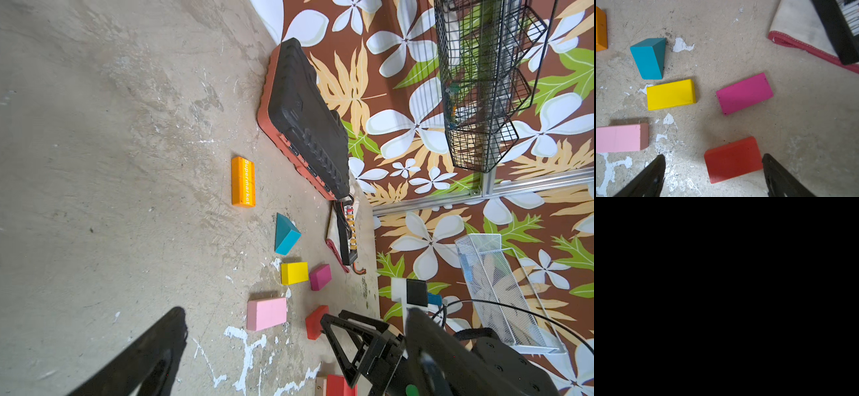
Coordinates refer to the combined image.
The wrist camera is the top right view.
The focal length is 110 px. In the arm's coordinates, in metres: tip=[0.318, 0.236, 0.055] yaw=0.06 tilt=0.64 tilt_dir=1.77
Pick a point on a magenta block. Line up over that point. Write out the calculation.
Magenta block: pixel (744, 93)
Spot straight below the gripper: (714, 151)
Offset right in the image ~ 0.035 m
Offset up in the image ~ 0.059 m
Image right, in the arm's axes = (cos(yaw), sin(yaw)) = (cos(0.06), sin(0.06)) = (0.998, 0.060)
Image up, in the arm's axes = (-sin(yaw), cos(yaw)) = (-0.060, 0.998)
Move = offset right * image right + offset up * image up = 0.035 * (0.998, 0.060) + 0.059 * (-0.060, 0.998) = (0.031, 0.061) m
New position = tip + move = (0.318, 0.236) + (0.031, 0.061) = (0.349, 0.297) m
Length of the move = sqrt(0.031**2 + 0.061**2) = 0.068 m
Lined up already (within 0.02 m)? 0.068 >= 0.02, so no
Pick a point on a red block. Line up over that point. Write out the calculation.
Red block: pixel (733, 159)
Spot straight below the gripper: (714, 151)
Offset right in the image ~ 0.020 m
Offset up in the image ~ -0.008 m
Image right, in the arm's axes = (cos(yaw), sin(yaw)) = (cos(0.06), sin(0.06)) = (0.998, 0.060)
Image up, in the arm's axes = (-sin(yaw), cos(yaw)) = (-0.060, 0.998)
Move = offset right * image right + offset up * image up = 0.020 * (0.998, 0.060) + (-0.008) * (-0.060, 0.998) = (0.020, -0.007) m
New position = tip + move = (0.318, 0.236) + (0.020, -0.007) = (0.338, 0.229) m
Length of the move = sqrt(0.020**2 + (-0.007)**2) = 0.021 m
Lined up already (within 0.02 m)? 0.021 >= 0.02, so no
